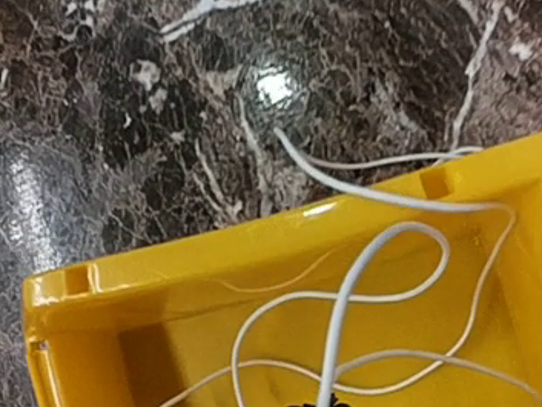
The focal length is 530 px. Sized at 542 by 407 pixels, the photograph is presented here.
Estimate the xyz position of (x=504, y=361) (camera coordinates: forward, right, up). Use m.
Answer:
(0.169, 0.082, -0.058)

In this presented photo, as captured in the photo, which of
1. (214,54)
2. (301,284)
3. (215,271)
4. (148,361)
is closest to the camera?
(215,271)

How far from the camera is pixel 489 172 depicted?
11.0cm

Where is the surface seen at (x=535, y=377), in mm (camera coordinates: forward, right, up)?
(162, 91, -63)

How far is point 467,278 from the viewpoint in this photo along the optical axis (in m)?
0.178

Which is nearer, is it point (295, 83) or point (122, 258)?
point (122, 258)

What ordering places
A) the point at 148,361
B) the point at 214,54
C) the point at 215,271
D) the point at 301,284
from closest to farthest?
1. the point at 215,271
2. the point at 301,284
3. the point at 148,361
4. the point at 214,54

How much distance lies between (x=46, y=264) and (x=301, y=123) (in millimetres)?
123

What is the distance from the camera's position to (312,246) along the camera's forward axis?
11.6 centimetres

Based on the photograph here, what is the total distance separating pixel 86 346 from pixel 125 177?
72mm

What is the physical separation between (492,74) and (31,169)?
20.3cm

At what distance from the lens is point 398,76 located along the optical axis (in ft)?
0.658

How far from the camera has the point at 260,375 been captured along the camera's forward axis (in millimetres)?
186

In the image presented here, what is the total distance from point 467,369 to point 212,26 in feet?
0.569

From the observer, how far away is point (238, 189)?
0.203m

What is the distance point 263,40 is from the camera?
0.215 metres

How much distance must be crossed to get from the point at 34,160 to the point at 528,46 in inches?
8.73

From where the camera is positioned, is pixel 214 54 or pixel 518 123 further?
pixel 214 54

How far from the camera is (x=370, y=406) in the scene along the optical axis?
176 millimetres

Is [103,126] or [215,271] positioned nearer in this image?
[215,271]

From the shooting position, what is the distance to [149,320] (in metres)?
0.181

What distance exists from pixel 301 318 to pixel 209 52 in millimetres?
116

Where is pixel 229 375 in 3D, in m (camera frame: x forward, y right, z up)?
(0.188, -0.016, -0.063)
